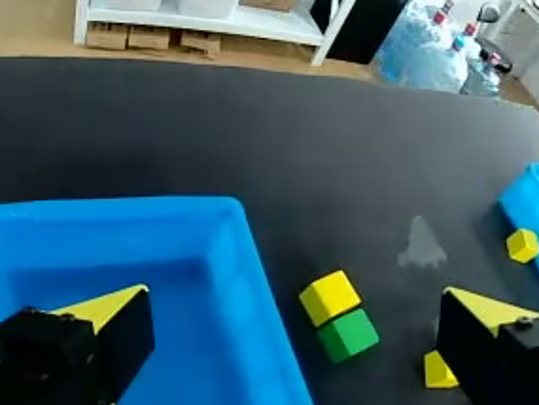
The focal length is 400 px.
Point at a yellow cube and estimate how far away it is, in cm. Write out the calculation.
Location: (328, 296)
Edge pixels: (306, 309), (351, 284)
Span in the image = √((351 − 306)² + (309 − 284)²) = 51 px
Real span ≈ 3.9 cm
Distance = focal length × real span / span in the image = 400 × 3.9 / 51 = 30.6 cm
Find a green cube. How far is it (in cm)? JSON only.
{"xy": [348, 334], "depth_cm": 26.6}
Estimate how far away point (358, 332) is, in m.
0.27
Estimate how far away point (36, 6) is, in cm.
144.7
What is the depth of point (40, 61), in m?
0.34
